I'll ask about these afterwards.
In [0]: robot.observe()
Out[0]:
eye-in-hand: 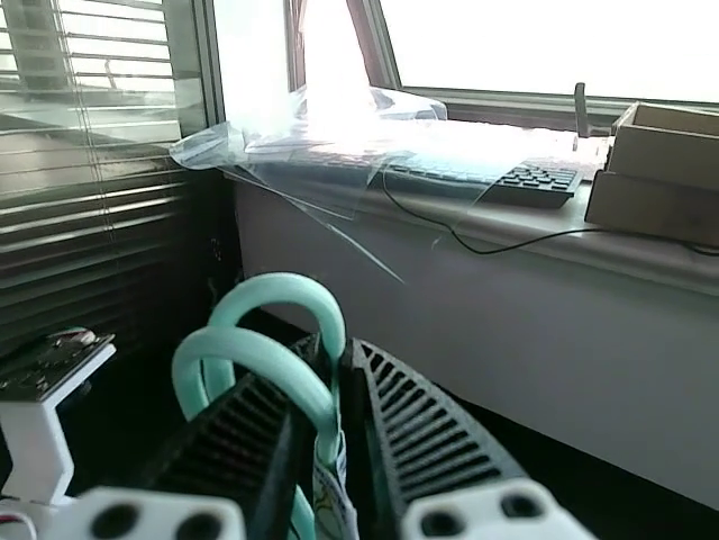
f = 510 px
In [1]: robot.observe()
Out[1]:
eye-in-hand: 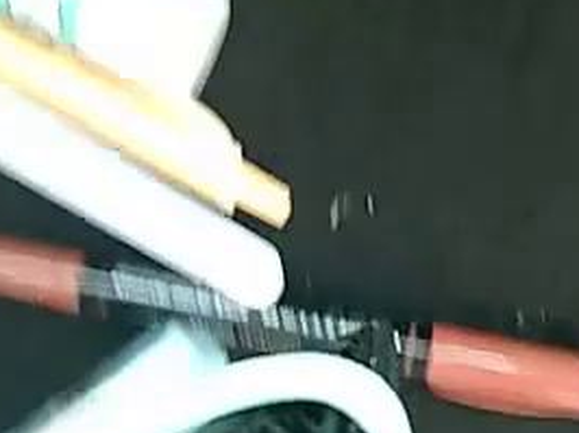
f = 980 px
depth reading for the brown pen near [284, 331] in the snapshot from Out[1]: 23 cm
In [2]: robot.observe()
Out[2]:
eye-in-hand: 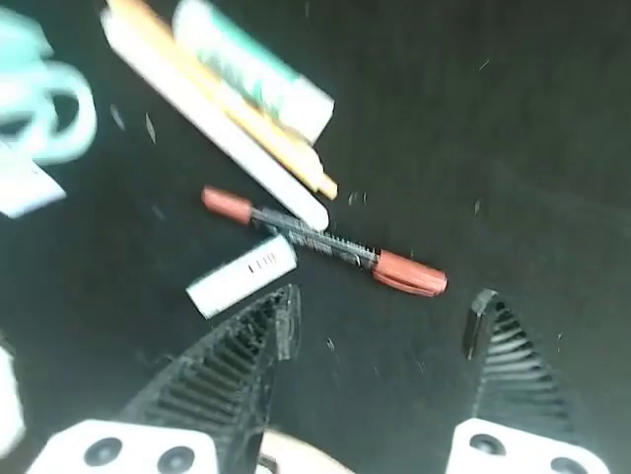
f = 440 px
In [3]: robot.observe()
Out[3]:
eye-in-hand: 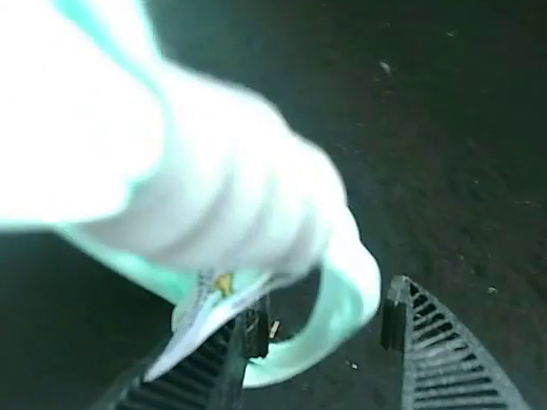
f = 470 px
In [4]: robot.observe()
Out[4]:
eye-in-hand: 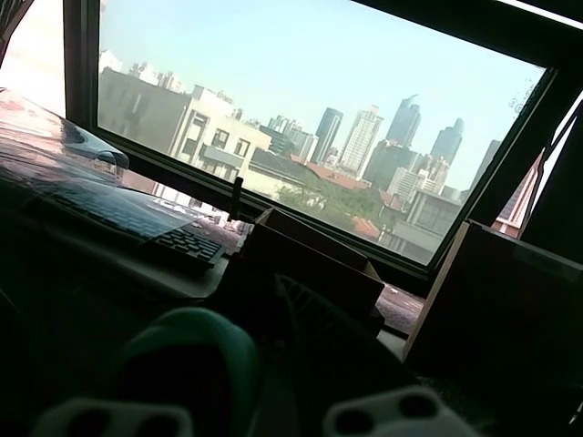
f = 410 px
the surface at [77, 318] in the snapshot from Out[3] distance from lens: 19 cm
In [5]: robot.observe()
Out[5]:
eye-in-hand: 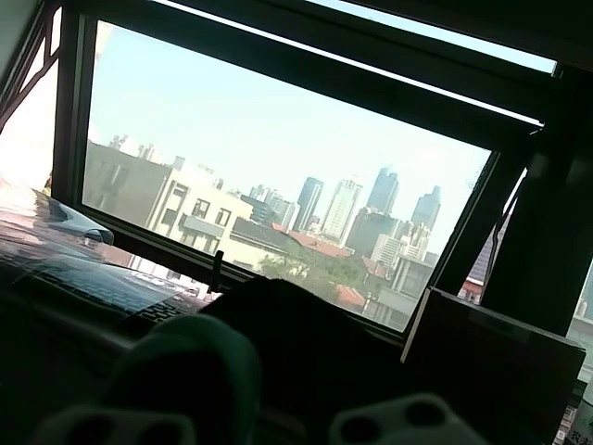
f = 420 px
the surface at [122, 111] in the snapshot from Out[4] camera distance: 96 cm
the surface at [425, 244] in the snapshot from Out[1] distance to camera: 22 cm
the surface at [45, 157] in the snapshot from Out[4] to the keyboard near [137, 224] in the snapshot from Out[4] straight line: 20 cm
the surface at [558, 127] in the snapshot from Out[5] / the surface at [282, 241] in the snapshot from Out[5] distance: 60 cm
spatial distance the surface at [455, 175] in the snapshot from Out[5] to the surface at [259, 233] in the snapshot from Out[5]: 46 cm
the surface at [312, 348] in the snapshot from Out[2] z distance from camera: 27 cm
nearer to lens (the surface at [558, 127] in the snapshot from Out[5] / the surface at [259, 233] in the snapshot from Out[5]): the surface at [558, 127] in the snapshot from Out[5]
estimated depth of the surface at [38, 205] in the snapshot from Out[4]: 47 cm
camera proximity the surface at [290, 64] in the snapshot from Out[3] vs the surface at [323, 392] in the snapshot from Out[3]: the surface at [323, 392] in the snapshot from Out[3]
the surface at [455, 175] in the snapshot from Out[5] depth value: 91 cm
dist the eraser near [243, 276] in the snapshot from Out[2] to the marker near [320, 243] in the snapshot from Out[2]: 5 cm
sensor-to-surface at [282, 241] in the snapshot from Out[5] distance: 100 cm
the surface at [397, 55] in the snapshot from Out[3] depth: 30 cm
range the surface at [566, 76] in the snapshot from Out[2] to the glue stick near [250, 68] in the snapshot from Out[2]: 18 cm
